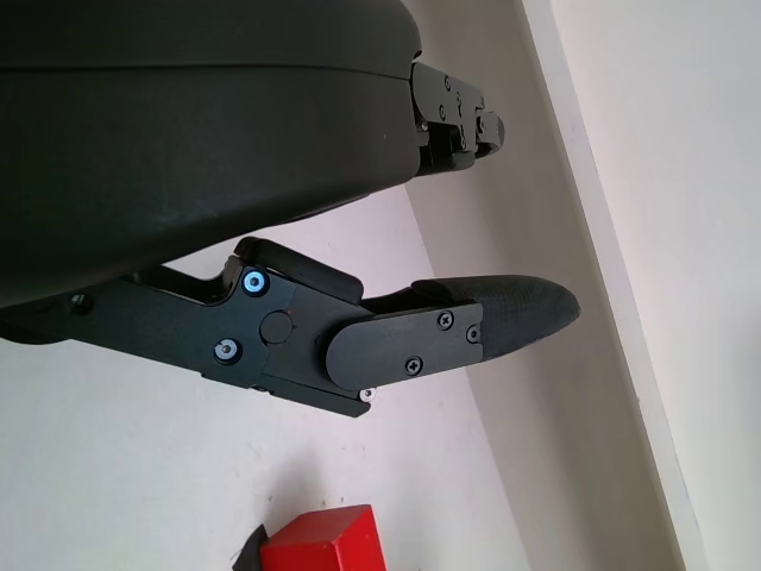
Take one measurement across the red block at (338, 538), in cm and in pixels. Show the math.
Actual size ≈ 5.4 cm
Opposite edges: (271, 538), (378, 538)
Size in pixels = 378 − 271 = 107 px
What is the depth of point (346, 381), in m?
0.091
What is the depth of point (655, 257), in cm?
50.6
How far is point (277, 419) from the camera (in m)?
0.261
